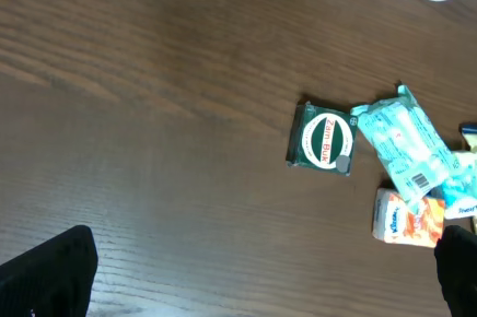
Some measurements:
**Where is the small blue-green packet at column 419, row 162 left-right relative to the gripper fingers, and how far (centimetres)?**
16.5 centimetres right

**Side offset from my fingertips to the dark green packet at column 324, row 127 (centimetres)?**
6.1 centimetres right

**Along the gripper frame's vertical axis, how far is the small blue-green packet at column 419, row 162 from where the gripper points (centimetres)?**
13.1 centimetres down

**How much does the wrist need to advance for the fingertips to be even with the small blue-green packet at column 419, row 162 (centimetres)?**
about 24.6 centimetres

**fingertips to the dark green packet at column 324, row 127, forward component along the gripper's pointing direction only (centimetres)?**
about 24.8 centimetres

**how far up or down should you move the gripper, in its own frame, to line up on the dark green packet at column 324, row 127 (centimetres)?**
9.1 centimetres down

